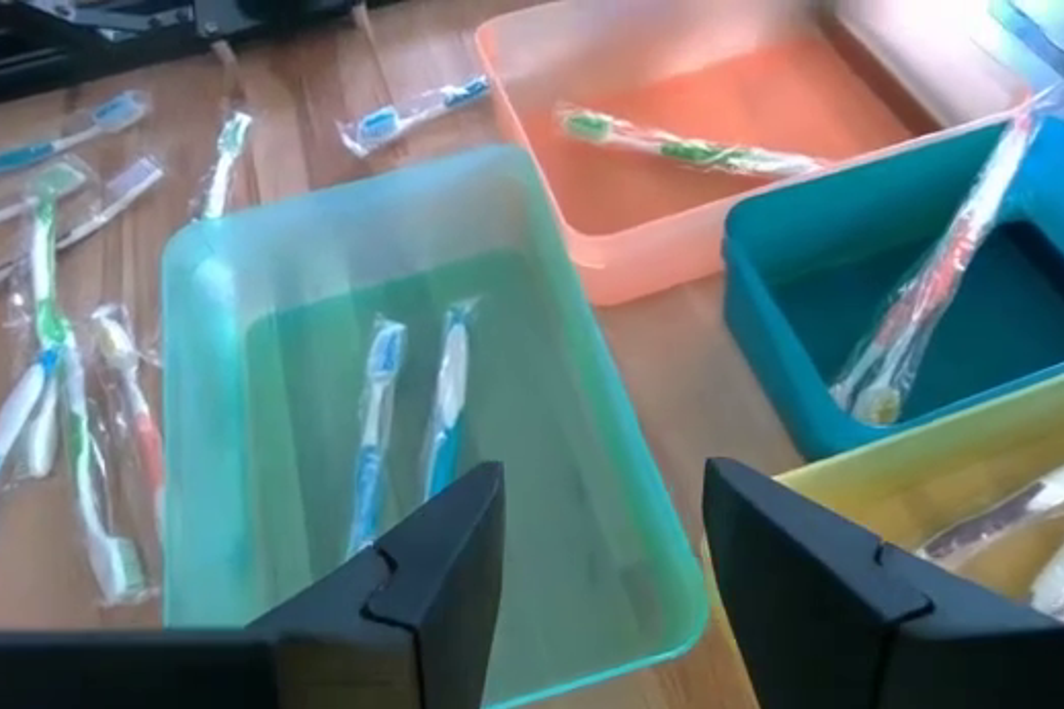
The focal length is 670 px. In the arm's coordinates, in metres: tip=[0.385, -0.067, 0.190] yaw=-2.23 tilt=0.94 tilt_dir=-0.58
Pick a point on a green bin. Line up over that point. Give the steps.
Green bin: pixel (398, 412)
Where the gripper would land: (628, 668)
Gap right in the image ~ -0.109 m
Gap up in the image ~ 0.120 m
Image right, in the arm's axes = (cos(yaw), sin(yaw)) = (cos(-2.23), sin(-2.23)) = (-0.612, -0.790)
Image up, in the arm's axes = (-sin(yaw), cos(yaw)) = (0.790, -0.612)
Move = gap right * image right + gap up * image up = -0.109 * (-0.612, -0.790) + 0.120 * (0.790, -0.612) = (0.162, 0.013) m
Target = tip + move = (0.385, -0.067) + (0.162, 0.013) = (0.547, -0.054) m
Length of the move = sqrt(0.162**2 + 0.013**2) = 0.163 m
Already lined up (within 0.02 m)? 0.163 >= 0.02, so no
